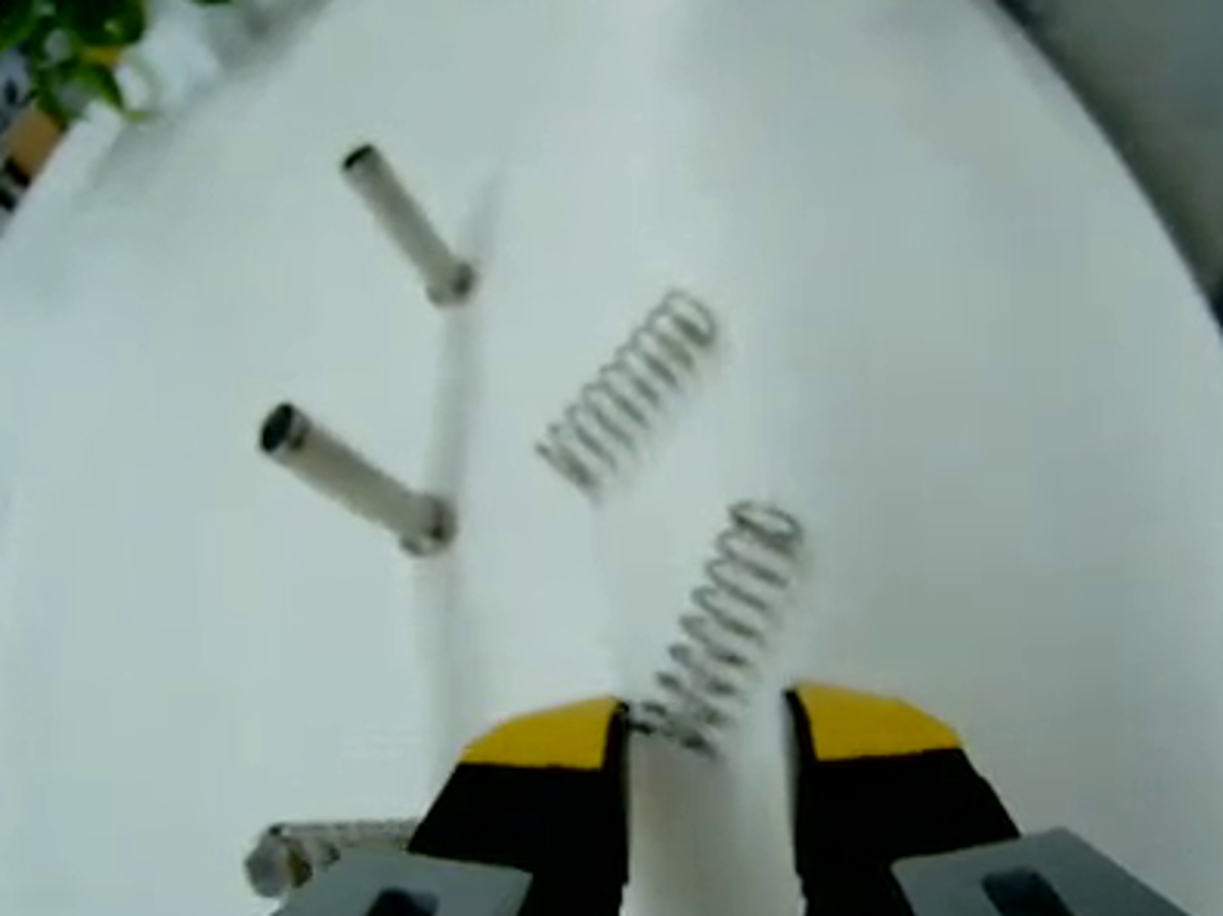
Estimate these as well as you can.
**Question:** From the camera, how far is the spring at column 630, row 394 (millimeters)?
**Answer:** It's 162mm away.

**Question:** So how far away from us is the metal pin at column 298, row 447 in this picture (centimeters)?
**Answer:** Somewhere near 10.7cm.

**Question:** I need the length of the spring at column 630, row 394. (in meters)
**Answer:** 0.057m, roughly.

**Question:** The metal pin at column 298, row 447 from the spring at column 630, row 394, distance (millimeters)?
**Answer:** I get 80mm.

